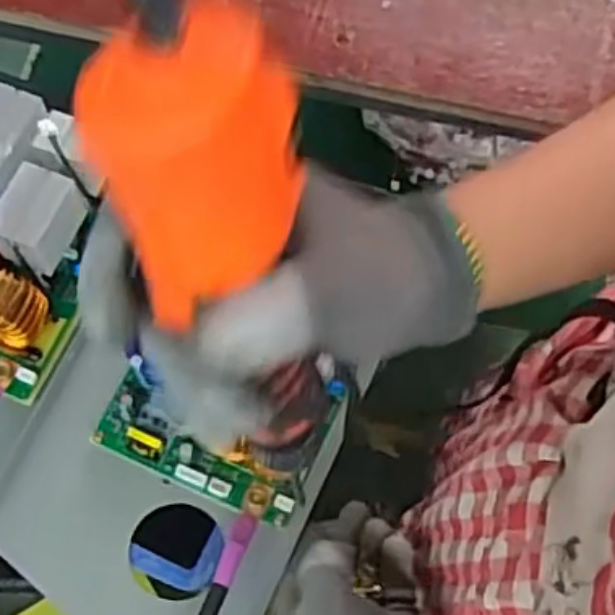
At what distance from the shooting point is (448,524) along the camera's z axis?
45.4 centimetres

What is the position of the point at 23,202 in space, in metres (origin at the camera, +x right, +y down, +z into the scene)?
(-0.153, -0.056, 0.488)

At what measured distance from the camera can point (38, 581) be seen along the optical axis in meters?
0.493

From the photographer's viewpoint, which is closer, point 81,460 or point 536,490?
point 536,490

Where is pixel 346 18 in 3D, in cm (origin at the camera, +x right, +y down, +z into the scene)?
(2.6, -20.0, 65.9)

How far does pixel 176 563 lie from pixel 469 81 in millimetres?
378

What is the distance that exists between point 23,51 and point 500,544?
0.531m

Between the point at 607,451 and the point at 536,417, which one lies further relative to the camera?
the point at 536,417

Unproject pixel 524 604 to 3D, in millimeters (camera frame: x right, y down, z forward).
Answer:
(91, 124, 373)

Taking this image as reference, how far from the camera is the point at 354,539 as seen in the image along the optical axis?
19.11 inches

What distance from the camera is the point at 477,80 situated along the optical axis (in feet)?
2.117

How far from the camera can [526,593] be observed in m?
0.374

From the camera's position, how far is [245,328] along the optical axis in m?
0.250

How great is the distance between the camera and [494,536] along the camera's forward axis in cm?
40.7

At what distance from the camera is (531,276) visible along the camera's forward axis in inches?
13.43

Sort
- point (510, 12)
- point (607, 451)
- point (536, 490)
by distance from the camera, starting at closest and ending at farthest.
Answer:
point (607, 451) → point (536, 490) → point (510, 12)

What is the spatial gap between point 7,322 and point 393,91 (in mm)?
309

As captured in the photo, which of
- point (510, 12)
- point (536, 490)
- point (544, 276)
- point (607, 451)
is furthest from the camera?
point (510, 12)

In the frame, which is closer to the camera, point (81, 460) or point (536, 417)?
point (536, 417)

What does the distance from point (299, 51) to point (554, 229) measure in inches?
13.94

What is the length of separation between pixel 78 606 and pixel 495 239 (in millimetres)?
311

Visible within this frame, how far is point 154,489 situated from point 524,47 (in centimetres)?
39.6

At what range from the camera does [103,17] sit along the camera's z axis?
65.3 centimetres
